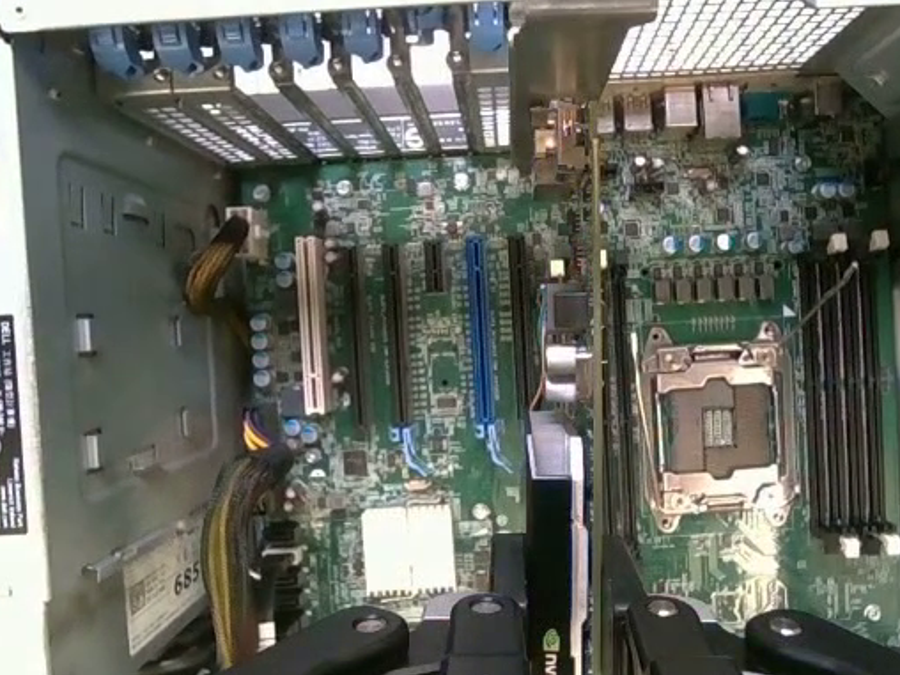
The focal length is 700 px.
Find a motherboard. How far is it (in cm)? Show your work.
Location: (395, 273)
Endpoints: (252, 398), (890, 364)
Apparent size = √((890 − 252)² + (398 − 364)²) = 639 px
True size ≈ 31.8 cm
Depth = focal length × true size / apparent size = 700 × 31.8 / 639 = 34.8 cm
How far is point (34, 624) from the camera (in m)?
0.207
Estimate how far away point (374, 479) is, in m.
0.349
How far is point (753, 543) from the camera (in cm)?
34.9
